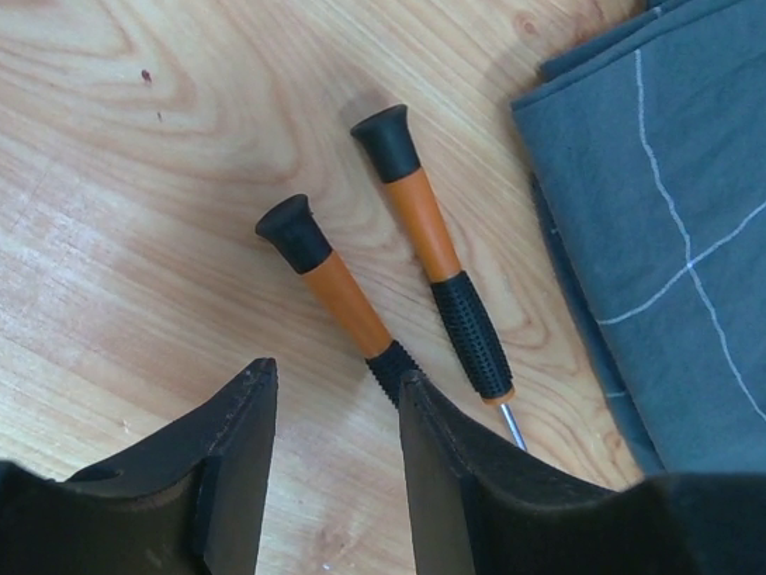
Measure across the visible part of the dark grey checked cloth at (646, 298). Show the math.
Physical size ≈ 15.3 cm
Opposite edges: (646, 13), (646, 468)
Size in the image = 468 − 13 = 455 px
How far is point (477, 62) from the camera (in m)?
0.154
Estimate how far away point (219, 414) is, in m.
0.105
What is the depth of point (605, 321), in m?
0.161
